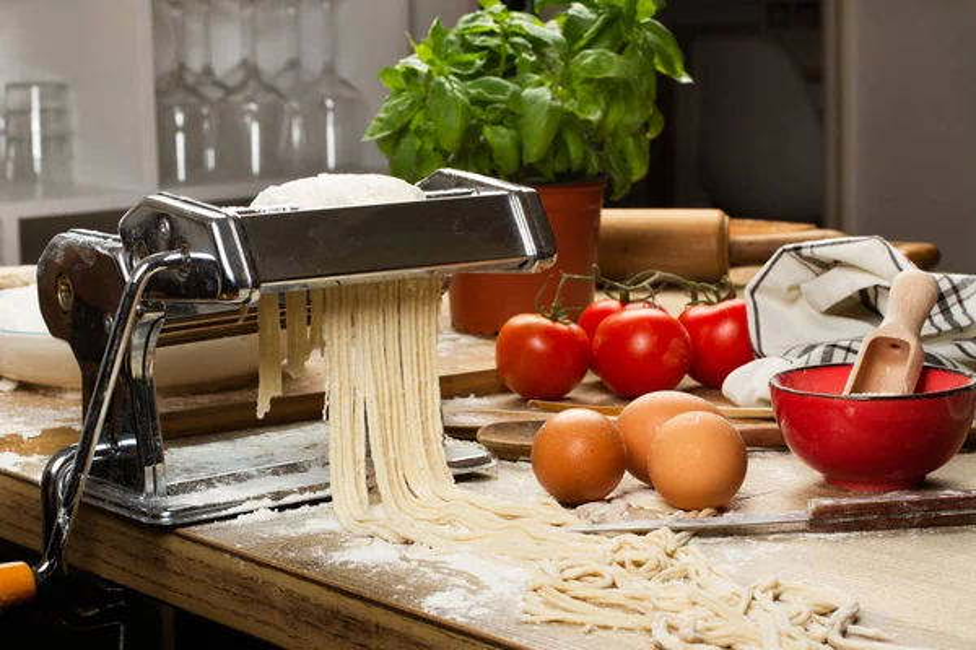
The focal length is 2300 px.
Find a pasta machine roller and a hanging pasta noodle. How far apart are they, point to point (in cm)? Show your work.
Pasta machine roller: pixel (220, 296), depth ~ 121.8 cm
Hanging pasta noodle: pixel (269, 351), depth ~ 130.7 cm
Offset across the image ~ 3.5 cm
Depth offset = 130.7 - 121.8 = 8.9 cm
Distance = sqrt(offset across the image**2 + depth offset**2) = sqrt(3.5**2 + 8.9**2) = 9.6 cm
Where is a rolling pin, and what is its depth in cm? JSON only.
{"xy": [708, 241], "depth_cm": 192.3}
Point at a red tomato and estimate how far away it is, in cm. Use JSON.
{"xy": [641, 351], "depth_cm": 151.2}
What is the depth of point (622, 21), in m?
1.722
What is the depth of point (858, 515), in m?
1.234
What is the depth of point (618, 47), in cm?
174.1
